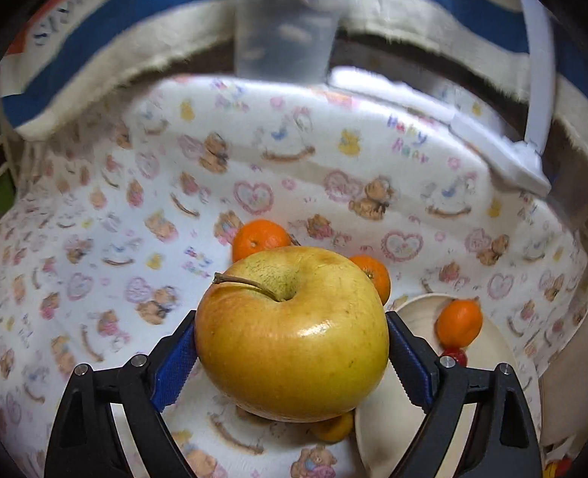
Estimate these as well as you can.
**How far is pixel (188, 300) to the smaller orange fruit at (460, 321)?**
Roughly 226 mm.

**How far is the big yellow apple at (293, 352) to the pale plate at (388, 427)?**
Roughly 126 mm.

**How far is pixel (304, 195) to pixel (442, 151)?**
Roughly 111 mm.

**How far is pixel (344, 82) to pixel (461, 371)?**
Roughly 198 mm.

**How far is pixel (290, 117) to pixel (308, 410)?**
Roughly 165 mm.

**Camera-to-big yellow apple at (293, 352) range?**
Roughly 68 mm.

**From the camera's point of view, which is nearer: the pale plate at (388, 427) or the smaller orange fruit at (460, 321)?**
The pale plate.

